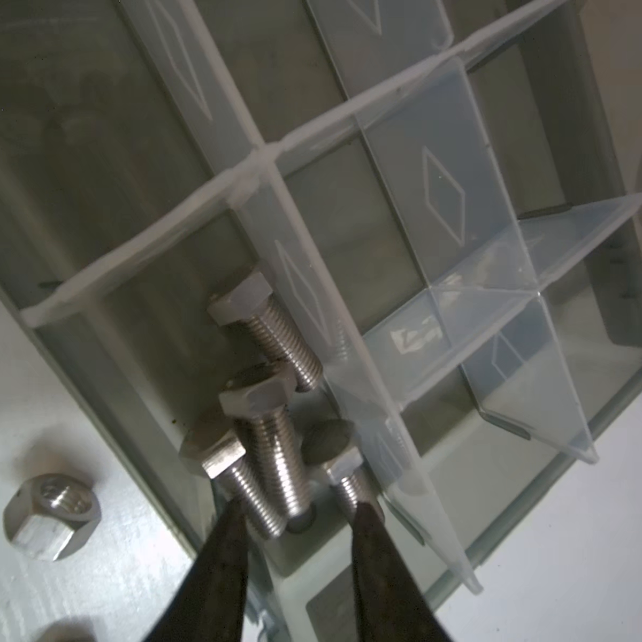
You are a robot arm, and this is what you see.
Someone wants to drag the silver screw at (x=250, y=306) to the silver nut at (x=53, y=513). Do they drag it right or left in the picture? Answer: left
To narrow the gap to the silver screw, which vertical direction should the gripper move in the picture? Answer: up
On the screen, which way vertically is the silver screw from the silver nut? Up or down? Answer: up
